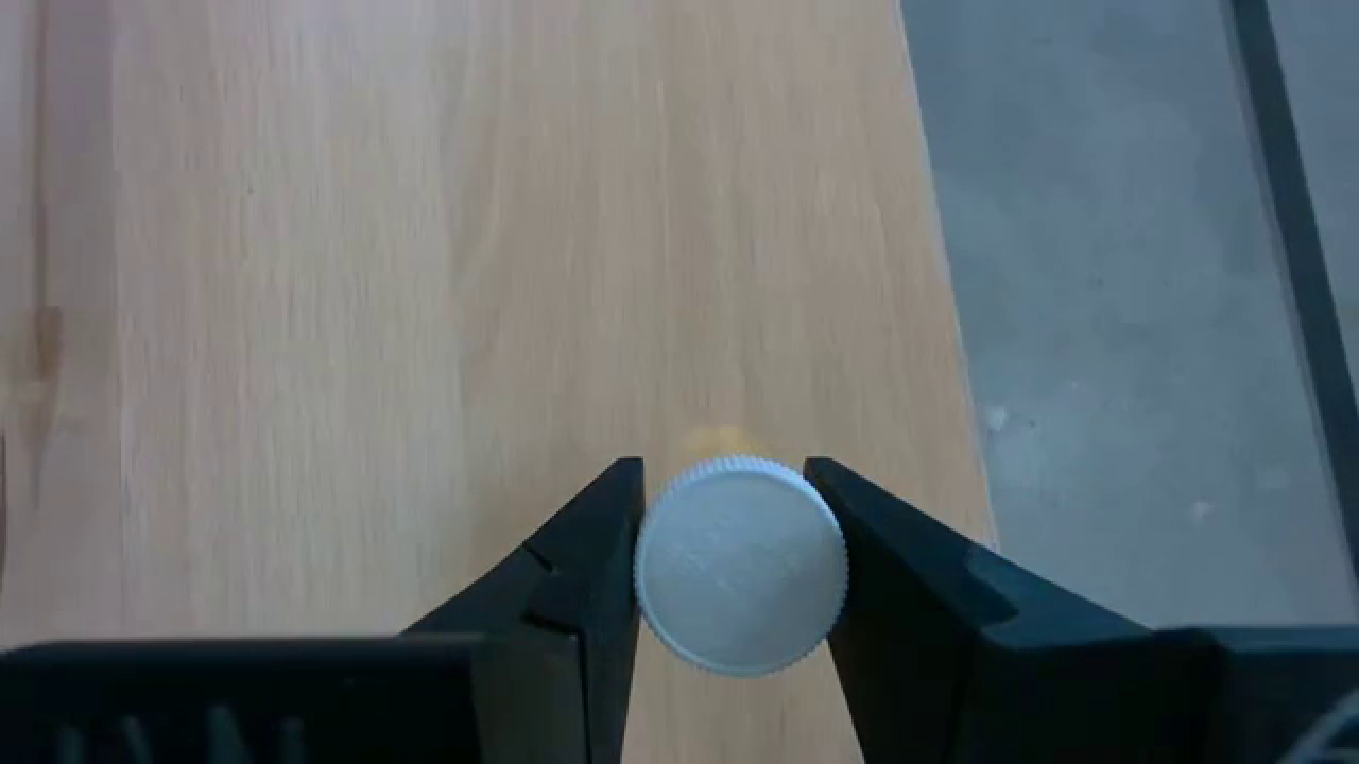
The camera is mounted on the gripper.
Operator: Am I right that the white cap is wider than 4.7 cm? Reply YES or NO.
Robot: NO
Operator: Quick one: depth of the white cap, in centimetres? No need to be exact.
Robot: approximately 8 cm
